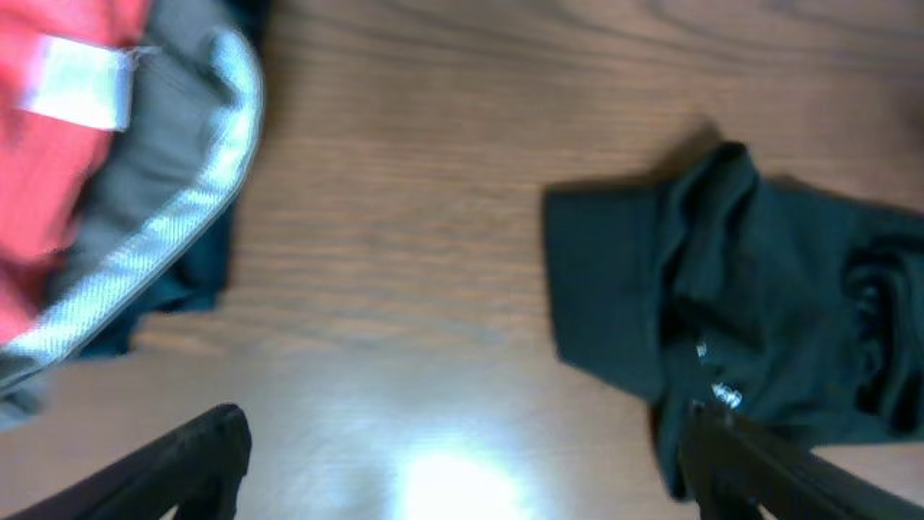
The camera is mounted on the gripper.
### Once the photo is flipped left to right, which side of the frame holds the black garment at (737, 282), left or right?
Left.

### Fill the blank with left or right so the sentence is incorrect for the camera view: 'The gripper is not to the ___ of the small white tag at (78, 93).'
Right.

